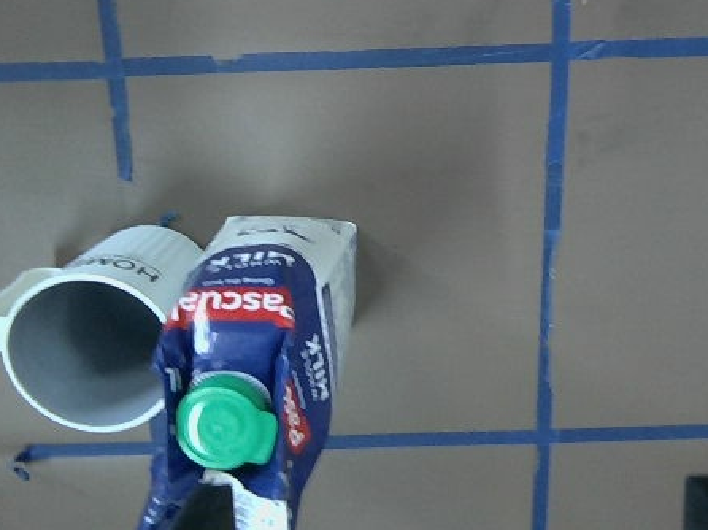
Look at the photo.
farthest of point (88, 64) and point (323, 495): point (323, 495)
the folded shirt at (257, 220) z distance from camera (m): not visible
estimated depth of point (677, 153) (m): 0.406
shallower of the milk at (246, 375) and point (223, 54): milk at (246, 375)
